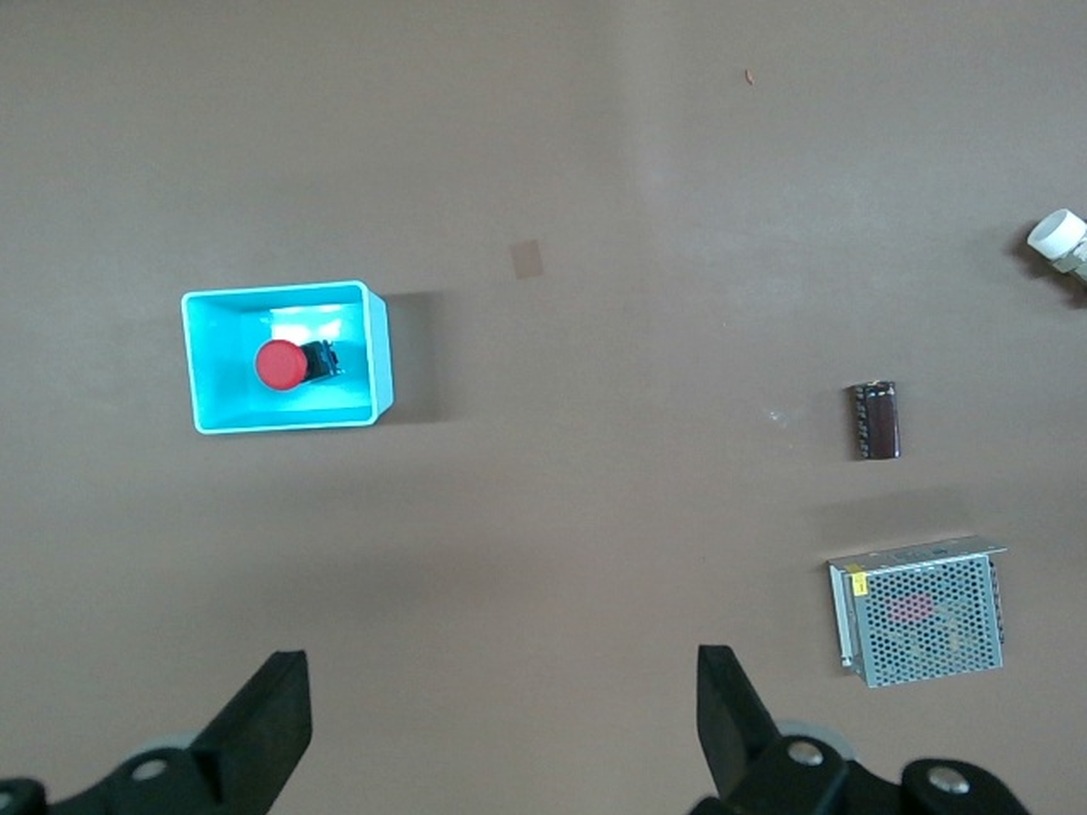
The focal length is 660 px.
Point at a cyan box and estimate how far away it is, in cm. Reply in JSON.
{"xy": [382, 348], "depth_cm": 54.0}
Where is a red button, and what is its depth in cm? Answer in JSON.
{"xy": [281, 364], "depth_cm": 48.9}
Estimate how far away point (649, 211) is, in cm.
54.1
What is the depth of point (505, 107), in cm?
53.8
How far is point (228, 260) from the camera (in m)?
0.56
